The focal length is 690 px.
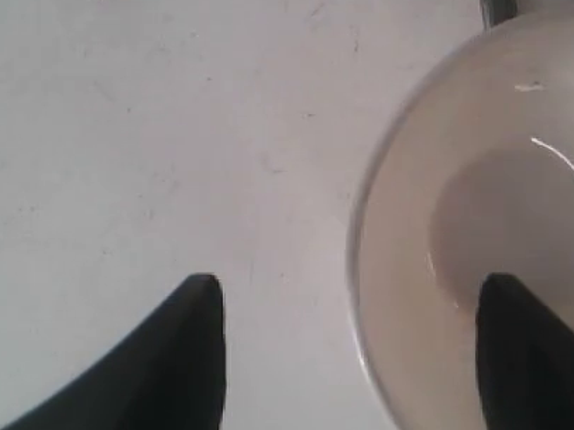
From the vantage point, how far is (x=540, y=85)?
6.71 inches

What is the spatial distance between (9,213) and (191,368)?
3.97 inches

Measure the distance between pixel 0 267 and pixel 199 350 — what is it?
9.8cm

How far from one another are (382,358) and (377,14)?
93mm

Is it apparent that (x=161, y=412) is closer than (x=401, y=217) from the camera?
Yes

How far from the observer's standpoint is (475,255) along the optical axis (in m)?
0.19

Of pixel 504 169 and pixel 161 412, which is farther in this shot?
pixel 504 169

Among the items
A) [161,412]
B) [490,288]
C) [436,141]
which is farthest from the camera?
[436,141]

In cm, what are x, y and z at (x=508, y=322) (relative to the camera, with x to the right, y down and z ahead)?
(3.2, 1.5, 10.0)

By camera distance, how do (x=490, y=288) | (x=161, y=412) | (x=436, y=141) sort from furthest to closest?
(x=436, y=141) > (x=490, y=288) > (x=161, y=412)

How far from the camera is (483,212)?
0.611ft

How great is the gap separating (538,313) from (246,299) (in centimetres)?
9.9

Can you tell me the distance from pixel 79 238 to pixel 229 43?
0.207 ft

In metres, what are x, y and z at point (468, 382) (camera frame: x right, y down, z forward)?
(0.046, 0.042, 0.178)

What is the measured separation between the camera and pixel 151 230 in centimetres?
18.3

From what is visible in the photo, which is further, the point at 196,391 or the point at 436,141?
the point at 436,141

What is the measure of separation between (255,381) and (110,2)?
0.10 metres

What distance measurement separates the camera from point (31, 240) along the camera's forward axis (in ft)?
0.60

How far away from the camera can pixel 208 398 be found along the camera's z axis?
0.11 meters

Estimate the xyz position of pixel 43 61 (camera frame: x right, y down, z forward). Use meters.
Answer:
(-0.062, -0.039, 0.180)

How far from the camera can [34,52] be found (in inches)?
7.07

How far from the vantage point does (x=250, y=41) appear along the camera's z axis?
18.4 cm

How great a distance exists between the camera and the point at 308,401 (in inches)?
7.43
